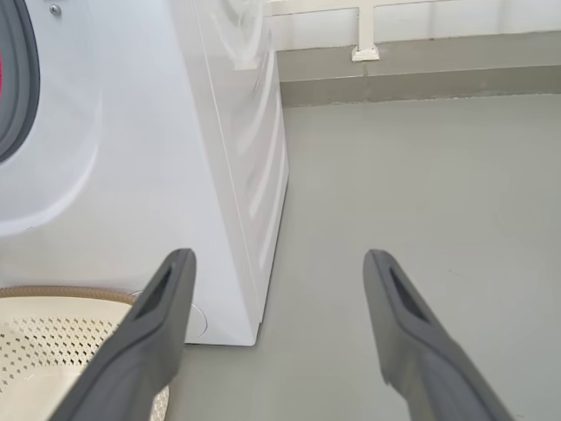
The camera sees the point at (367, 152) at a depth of 37.4 inches.
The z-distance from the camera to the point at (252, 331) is 21.1 inches.
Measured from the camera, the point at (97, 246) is 18.1 inches away.
